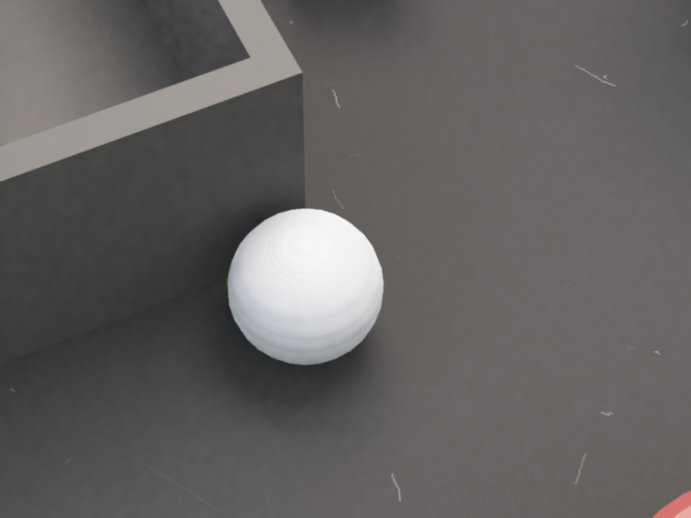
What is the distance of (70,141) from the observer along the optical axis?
1.241 ft

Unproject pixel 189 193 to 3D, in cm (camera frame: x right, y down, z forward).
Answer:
(-3.9, -1.6, 40.9)

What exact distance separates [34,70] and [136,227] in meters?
0.094

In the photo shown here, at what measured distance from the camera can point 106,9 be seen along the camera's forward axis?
1.622 feet

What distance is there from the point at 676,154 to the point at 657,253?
0.035m

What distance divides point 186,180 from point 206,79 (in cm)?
2.8

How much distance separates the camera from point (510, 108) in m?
0.479

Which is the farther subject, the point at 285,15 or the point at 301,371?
the point at 285,15

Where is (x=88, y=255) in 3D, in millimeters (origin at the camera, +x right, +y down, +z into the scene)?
(-64, -1, 410)

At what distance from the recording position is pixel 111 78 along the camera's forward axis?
0.480 m

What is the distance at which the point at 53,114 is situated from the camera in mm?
473

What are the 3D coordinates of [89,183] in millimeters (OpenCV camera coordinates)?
(-60, -18, 387)

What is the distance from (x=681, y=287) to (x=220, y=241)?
12.5cm

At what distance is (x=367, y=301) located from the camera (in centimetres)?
41.1

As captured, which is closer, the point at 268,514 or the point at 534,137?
the point at 268,514

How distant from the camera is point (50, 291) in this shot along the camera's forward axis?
41.6 cm

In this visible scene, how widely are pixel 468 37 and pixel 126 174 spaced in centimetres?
14.3

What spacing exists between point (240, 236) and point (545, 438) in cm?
9.5

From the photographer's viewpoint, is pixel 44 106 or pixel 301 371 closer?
pixel 301 371

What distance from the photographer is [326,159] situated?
0.469 m

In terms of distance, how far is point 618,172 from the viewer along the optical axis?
467mm
